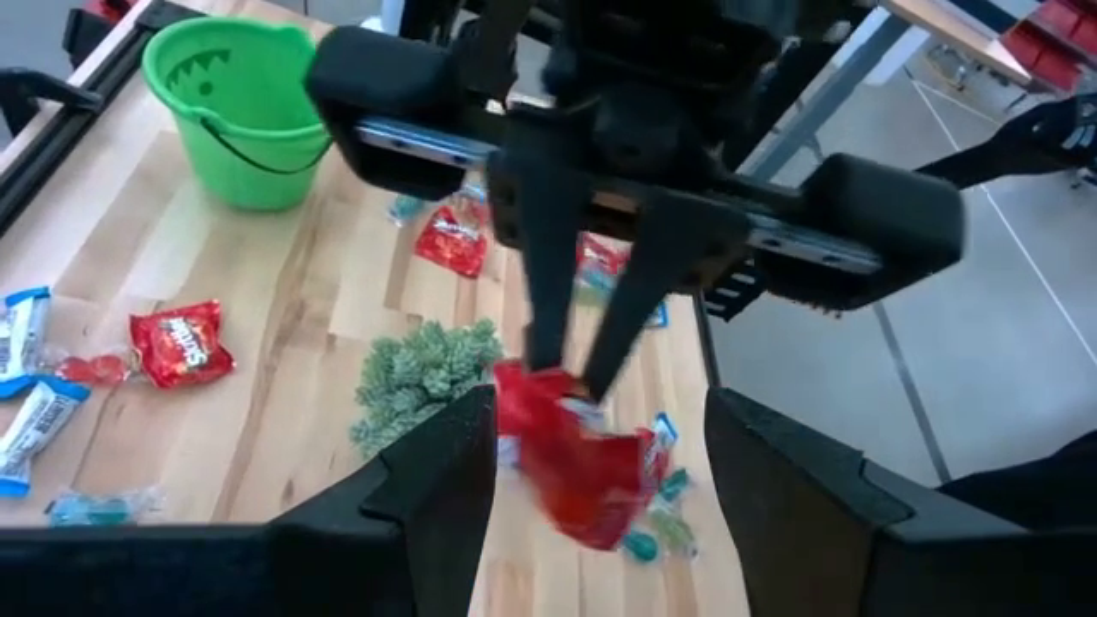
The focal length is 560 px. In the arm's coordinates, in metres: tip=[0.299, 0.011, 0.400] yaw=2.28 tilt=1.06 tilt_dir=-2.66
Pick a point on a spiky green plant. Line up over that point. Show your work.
Spiky green plant: at (420, 369)
Spot straight below the gripper: (566, 450)
Offset right in the image ≈ -0.009 m
Offset up in the image ≈ 0.172 m
Image right, in the arm's axes = (cos(yaw), sin(yaw)) = (cos(2.28), sin(2.28)) = (-0.651, 0.759)
Image up, in the arm's axes = (-sin(yaw), cos(yaw)) = (-0.759, -0.651)
Move = offset right * image right + offset up * image up = -0.009 * (-0.651, 0.759) + 0.172 * (-0.759, -0.651) = (-0.125, -0.119) m
Goal = tip + move = (0.299, 0.011) + (-0.125, -0.119) = (0.174, -0.108) m
Distance to move = sqrt((-0.125)^2 + (-0.119)^2) = 0.173 m
Lined up already (within 0.02 m)? 0.173 >= 0.02, so no
